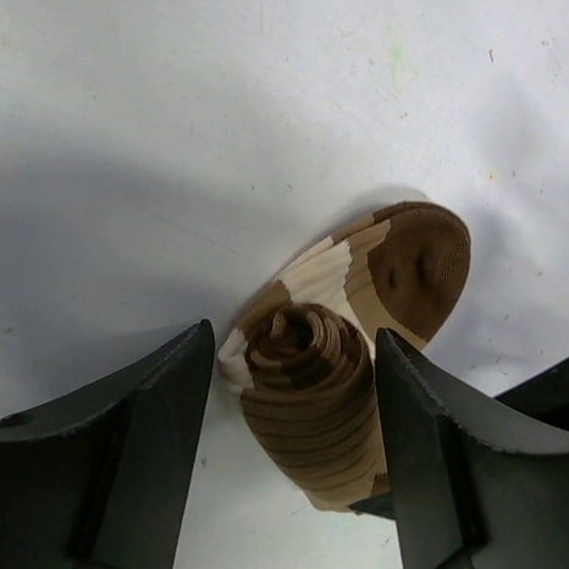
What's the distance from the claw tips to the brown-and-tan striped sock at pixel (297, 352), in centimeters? 0.6
